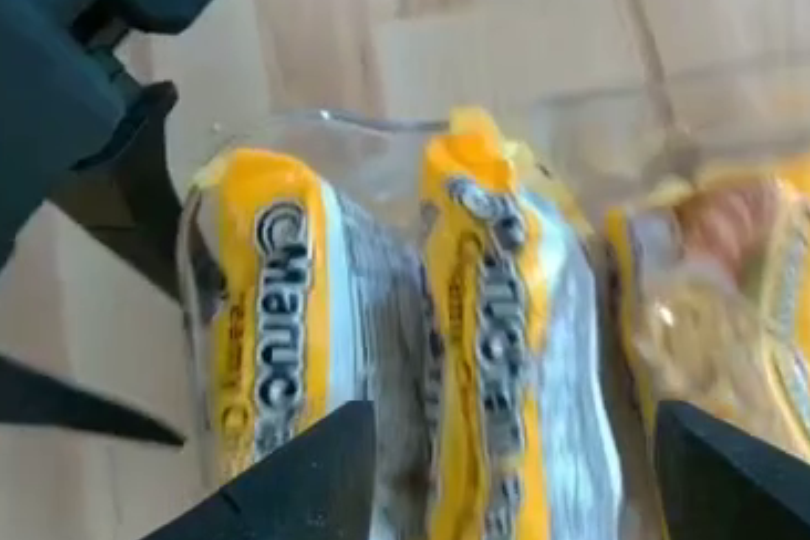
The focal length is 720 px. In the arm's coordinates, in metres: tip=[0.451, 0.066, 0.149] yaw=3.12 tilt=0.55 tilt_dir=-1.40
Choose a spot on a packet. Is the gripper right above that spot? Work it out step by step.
Packet: at (804, 302)
Where the gripper would land: (537, 446)
Offset right in the image: about 0.081 m
Offset up in the image: about 0.042 m
Image right, in the arm's axes = (cos(yaw), sin(yaw)) = (cos(3.12), sin(3.12)) = (-1.000, 0.022)
Image up, in the arm's axes = (-sin(yaw), cos(yaw)) = (-0.022, -1.000)
Move = offset right * image right + offset up * image up = 0.081 * (-1.000, 0.022) + 0.042 * (-0.022, -1.000) = (-0.082, -0.040) m
Target = tip + move = (0.451, 0.066) + (-0.082, -0.040) = (0.369, 0.026) m
Length of the move = sqrt((-0.082)^2 + (-0.040)^2) = 0.091 m
Lined up (within 0.02 m)? 0.091 >= 0.02, so no
